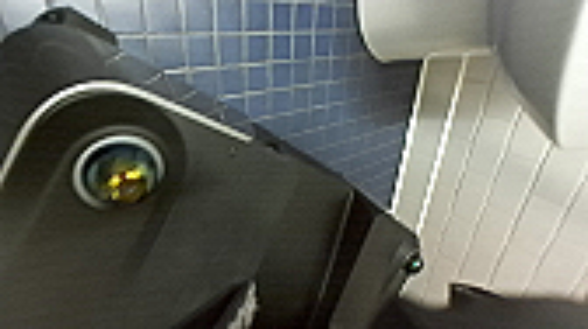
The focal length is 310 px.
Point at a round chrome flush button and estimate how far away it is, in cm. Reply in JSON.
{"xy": [120, 169], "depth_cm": 20.3}
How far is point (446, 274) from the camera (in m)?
0.88
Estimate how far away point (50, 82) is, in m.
0.20
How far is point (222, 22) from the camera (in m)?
0.50
